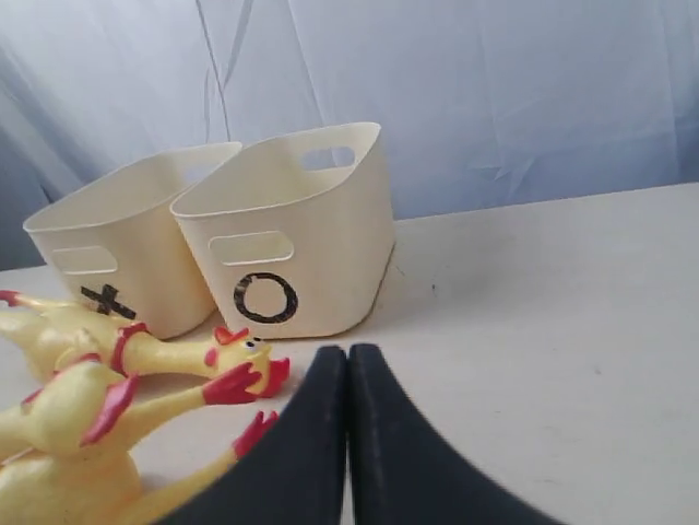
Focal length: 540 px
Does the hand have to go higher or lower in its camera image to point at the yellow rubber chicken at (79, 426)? down
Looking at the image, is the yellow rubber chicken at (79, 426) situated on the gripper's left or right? left
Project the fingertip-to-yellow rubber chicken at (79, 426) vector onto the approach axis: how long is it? roughly 14.8 centimetres
